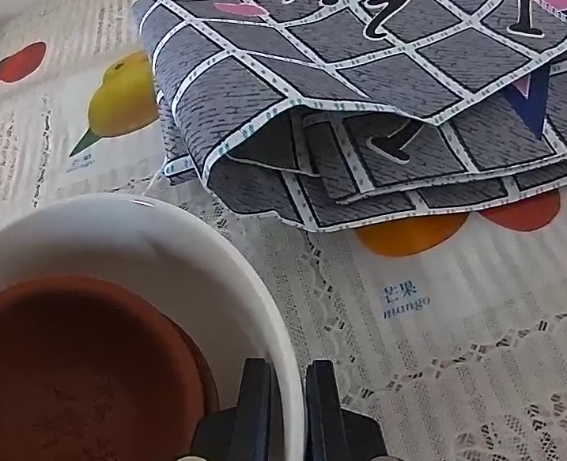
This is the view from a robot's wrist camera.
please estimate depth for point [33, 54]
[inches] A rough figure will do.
Roughly 13 in.
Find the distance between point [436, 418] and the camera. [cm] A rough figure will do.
I'd estimate 14 cm.
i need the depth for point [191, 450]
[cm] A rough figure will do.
8 cm, roughly.
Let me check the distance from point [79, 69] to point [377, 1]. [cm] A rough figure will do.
approx 20 cm
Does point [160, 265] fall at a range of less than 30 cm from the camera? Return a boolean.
true
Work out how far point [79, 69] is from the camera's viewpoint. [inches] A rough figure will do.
Roughly 12 in.
